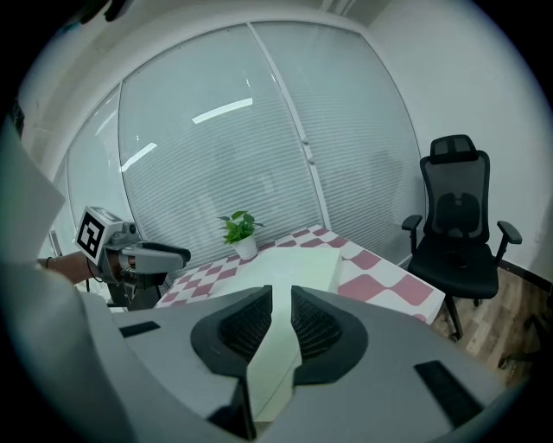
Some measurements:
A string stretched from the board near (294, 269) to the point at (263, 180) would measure 0.498 m.
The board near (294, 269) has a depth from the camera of 0.281 m.
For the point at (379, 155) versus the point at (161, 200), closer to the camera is the point at (161, 200).
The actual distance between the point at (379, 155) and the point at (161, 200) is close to 1.394 m.
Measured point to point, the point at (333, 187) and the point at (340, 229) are 0.259 m apart.
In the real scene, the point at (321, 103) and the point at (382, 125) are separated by 0.493 m, point to point.
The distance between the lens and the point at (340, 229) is 0.747 m.
